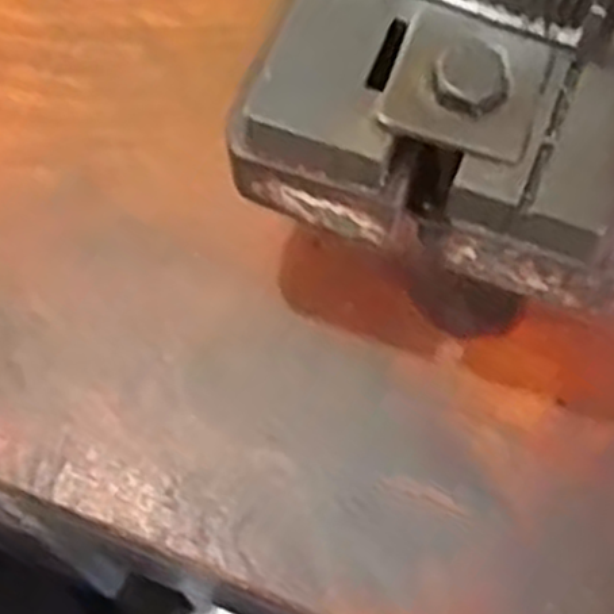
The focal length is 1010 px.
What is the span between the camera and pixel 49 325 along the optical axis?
1.180 ft

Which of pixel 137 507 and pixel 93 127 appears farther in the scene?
pixel 93 127

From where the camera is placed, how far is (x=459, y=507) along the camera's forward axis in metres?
0.331

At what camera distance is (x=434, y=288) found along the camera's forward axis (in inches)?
14.50

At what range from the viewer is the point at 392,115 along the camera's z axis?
277mm

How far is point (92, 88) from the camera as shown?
404 millimetres

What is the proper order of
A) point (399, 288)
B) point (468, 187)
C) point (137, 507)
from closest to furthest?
point (468, 187)
point (137, 507)
point (399, 288)

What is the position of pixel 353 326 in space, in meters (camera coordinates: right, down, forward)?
(0.017, 0.007, 0.363)

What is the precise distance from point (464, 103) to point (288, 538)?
5.87 inches

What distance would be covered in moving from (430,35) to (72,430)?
0.172 meters

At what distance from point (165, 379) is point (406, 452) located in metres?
0.088

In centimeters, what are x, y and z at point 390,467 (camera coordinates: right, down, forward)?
(2.8, 5.4, 33.8)

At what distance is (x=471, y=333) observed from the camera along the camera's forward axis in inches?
14.18

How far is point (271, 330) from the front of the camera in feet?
1.189

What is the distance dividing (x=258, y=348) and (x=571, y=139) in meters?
0.134

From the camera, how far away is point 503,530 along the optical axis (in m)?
0.327

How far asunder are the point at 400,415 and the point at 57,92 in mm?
187

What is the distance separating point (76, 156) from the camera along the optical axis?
0.391m

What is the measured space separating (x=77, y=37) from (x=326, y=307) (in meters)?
0.155

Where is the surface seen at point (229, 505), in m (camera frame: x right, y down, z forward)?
(-0.026, 0.067, 0.333)

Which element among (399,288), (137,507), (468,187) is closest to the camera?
(468,187)

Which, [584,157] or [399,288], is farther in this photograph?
[399,288]

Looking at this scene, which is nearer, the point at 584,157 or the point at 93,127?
the point at 584,157
